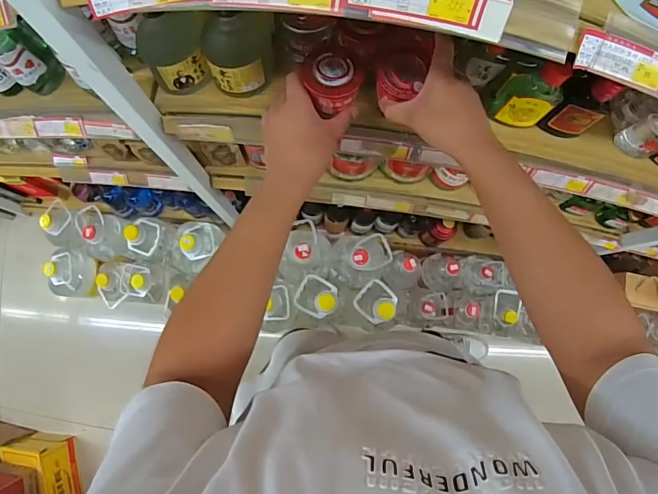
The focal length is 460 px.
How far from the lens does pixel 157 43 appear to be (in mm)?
456

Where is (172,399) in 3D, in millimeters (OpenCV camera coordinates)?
(-129, 120, 343)

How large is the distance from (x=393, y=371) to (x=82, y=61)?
0.405 m

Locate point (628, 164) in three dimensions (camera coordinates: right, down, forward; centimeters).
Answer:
(43.3, -13.4, 56.5)

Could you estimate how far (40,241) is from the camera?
1.611 metres

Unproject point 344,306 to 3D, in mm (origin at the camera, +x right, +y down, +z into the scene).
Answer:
(48, 182, 1402)

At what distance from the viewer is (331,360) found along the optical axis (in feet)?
1.357

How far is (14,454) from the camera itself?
3.979 feet

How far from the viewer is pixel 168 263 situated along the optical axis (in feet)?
4.397

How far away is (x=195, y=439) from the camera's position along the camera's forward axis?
0.996 feet

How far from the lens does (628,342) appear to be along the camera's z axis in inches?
13.05

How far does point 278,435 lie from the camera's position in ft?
0.875

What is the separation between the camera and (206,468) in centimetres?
25.8
